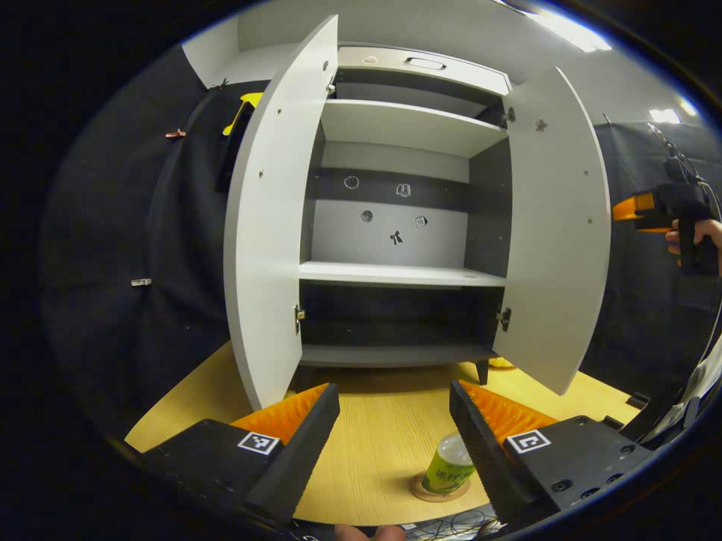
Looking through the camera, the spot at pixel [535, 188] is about 15.0 inches away.
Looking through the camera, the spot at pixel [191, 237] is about 30.3 inches away.
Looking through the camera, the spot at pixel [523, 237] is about 16.7 inches away.
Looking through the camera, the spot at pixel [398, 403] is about 18.6 inches away.
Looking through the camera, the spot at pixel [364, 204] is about 28.4 inches away.
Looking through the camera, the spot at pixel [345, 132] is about 24.3 inches away.
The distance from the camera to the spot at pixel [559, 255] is 12.6 inches.
